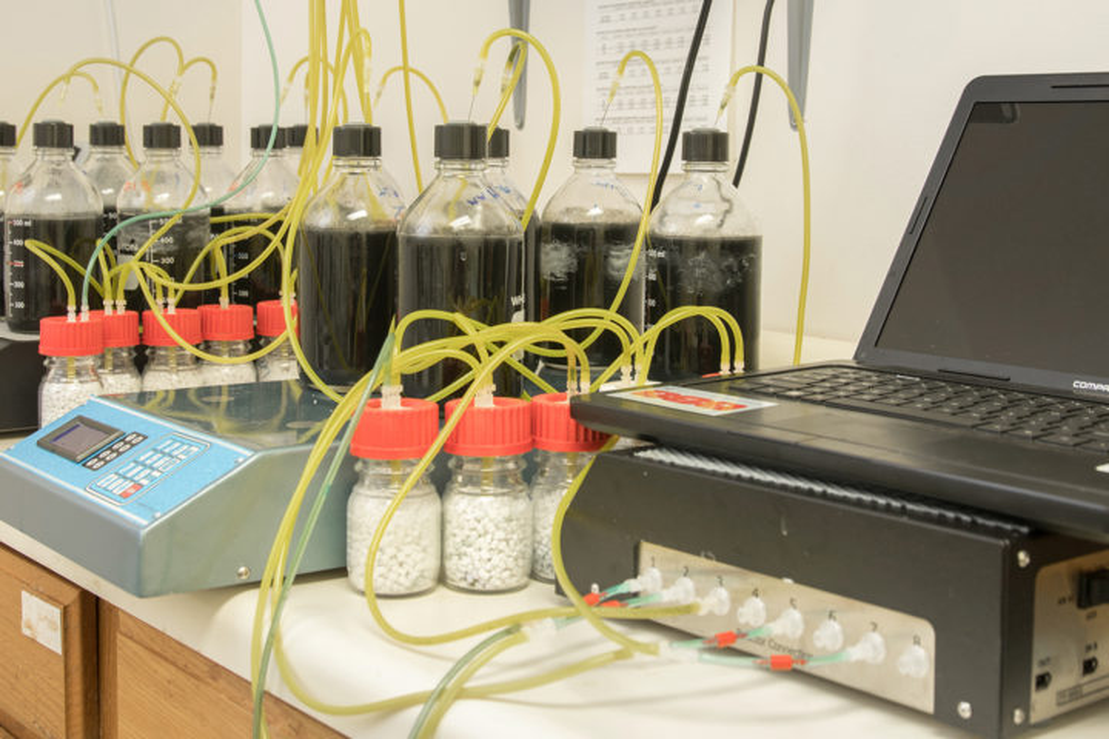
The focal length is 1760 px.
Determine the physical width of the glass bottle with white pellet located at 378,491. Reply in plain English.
roughly 5.1 cm
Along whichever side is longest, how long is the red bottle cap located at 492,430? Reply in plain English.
I make the red bottle cap located at 492,430 about 4.8 cm.
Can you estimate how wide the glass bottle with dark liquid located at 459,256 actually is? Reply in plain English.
Somewhere near 7.8 cm.
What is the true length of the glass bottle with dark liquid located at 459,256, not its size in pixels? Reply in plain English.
Somewhere around 16.2 cm.
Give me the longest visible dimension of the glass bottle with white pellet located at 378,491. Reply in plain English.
close to 11.2 cm
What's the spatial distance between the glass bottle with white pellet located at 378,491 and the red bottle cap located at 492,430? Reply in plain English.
It's about 7.5 cm.
